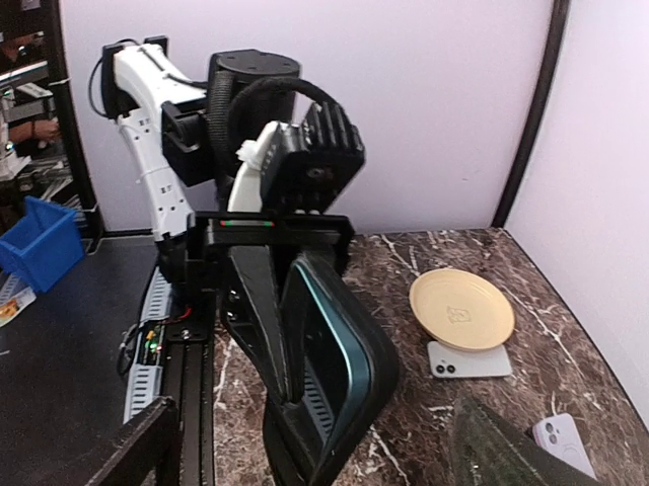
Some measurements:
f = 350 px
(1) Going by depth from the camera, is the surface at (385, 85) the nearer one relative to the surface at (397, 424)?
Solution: Nope
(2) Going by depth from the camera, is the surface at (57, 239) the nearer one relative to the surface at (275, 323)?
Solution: Nope
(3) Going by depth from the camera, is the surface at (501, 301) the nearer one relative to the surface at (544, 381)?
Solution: Nope
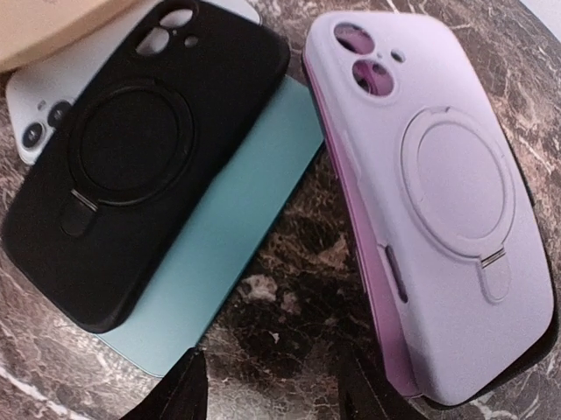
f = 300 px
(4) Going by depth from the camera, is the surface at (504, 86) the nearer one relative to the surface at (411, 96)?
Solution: Nope
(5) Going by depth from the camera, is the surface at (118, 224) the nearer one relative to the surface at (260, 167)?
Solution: Yep
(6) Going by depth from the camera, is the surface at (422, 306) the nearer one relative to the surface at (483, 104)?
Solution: Yep
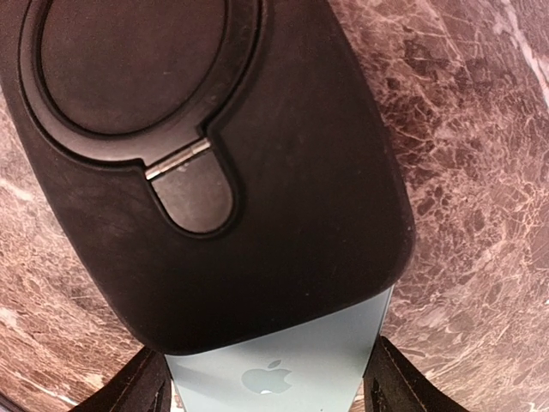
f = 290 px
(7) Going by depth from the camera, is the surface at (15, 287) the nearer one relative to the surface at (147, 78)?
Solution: Nope
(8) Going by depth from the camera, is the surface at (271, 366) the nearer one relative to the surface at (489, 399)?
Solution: Yep
